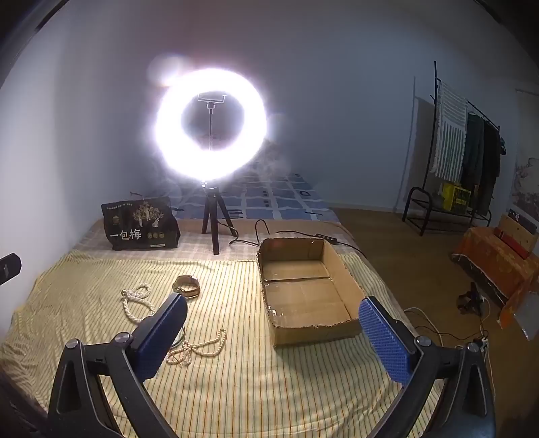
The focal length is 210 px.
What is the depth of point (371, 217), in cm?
179.8
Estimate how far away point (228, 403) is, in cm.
21.4
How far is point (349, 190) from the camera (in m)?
1.893
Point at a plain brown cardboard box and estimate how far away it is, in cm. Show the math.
Pixel: (311, 295)
Edges: (262, 294), (355, 281)
Apparent span = √((355 - 262)² + (294 - 281)²) = 94 px
Actual span ≈ 19.1 cm
Distance = focal length × actual span / apparent span = 210 × 19.1 / 94 = 42.7 cm
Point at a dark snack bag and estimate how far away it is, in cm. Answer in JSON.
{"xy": [145, 224], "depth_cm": 51.5}
